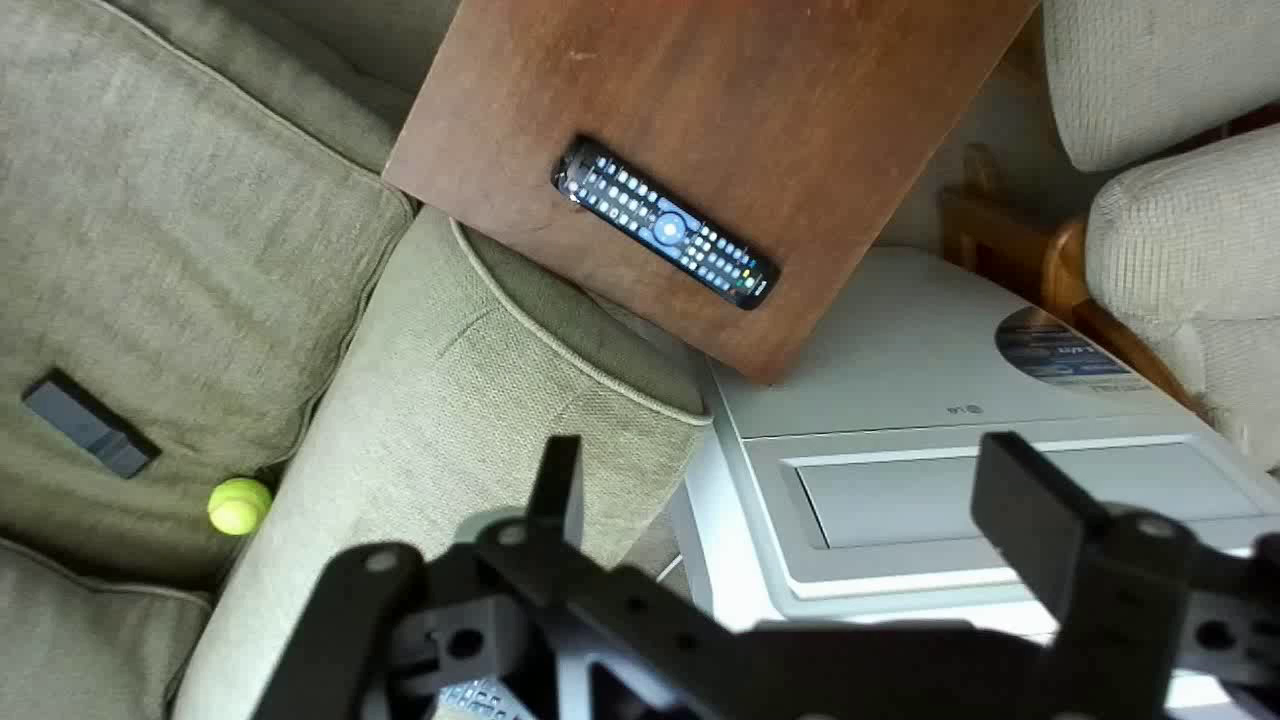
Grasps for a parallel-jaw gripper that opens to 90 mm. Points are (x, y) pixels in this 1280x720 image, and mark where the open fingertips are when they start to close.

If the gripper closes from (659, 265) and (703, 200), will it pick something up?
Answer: Yes

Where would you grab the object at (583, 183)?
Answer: [[648, 259], [693, 192]]

